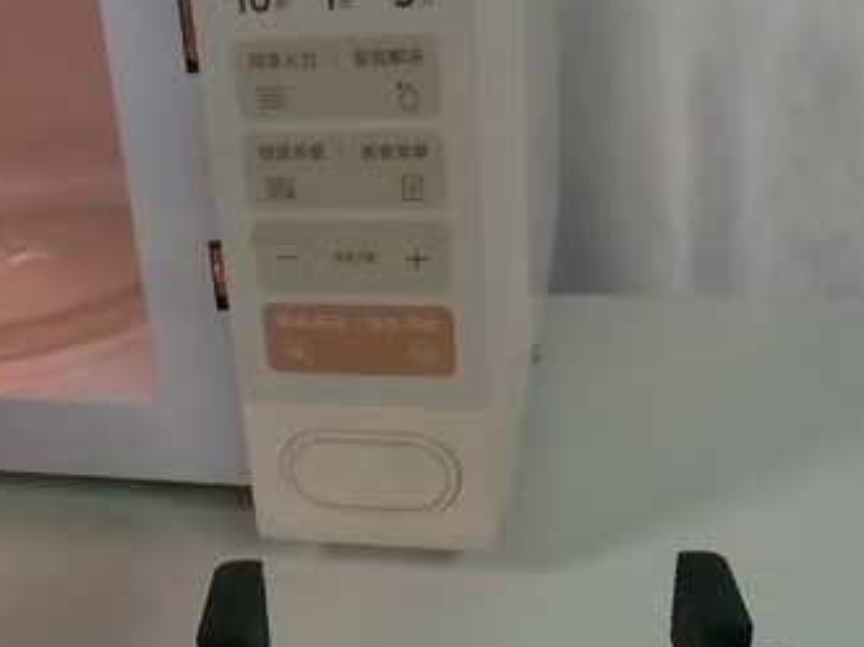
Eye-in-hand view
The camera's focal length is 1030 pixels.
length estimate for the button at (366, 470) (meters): 0.058
